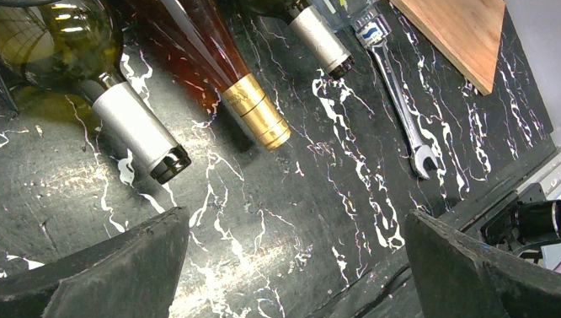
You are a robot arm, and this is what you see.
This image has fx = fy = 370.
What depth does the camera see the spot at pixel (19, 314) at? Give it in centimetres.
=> 6.2
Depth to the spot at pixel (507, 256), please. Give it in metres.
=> 0.089
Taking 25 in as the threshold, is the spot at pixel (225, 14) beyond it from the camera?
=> Nope.
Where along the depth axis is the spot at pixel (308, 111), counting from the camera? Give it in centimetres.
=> 39.2
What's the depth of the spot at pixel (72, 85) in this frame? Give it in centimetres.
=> 23.7
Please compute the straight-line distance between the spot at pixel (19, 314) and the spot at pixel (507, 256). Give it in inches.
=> 4.2
